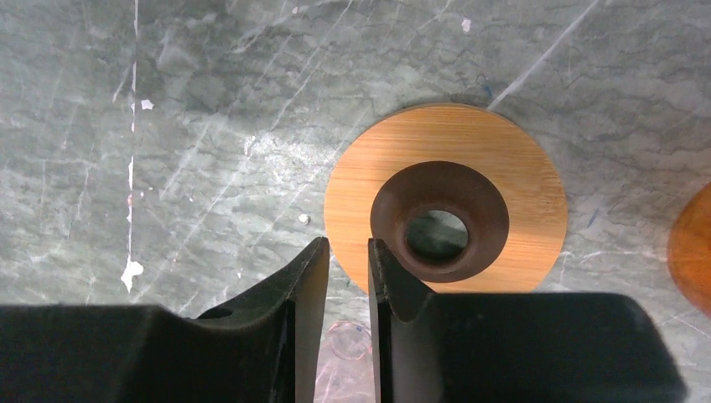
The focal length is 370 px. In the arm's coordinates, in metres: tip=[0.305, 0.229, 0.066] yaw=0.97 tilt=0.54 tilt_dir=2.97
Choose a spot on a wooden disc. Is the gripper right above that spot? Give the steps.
Wooden disc: at (440, 132)
Spot straight below the gripper: (370, 206)
Error right in the picture ≈ 0.032 m
Error up in the picture ≈ 0.040 m
Picture right, in the arm's axes = (cos(yaw), sin(yaw)) = (cos(0.97), sin(0.97)) = (0.565, 0.825)
Picture up, in the arm's axes = (-sin(yaw), cos(yaw)) = (-0.825, 0.565)
Move = error right × picture right + error up × picture up = 0.032 × (0.565, 0.825) + 0.040 × (-0.825, 0.565) = (-0.015, 0.049) m
New position = tip + move = (0.305, 0.229) + (-0.015, 0.049) = (0.290, 0.278) m
Distance to move = √((-0.015)² + 0.049²) = 0.051 m
Lined up (within 0.02 m)? 0.051 ≥ 0.02, so no
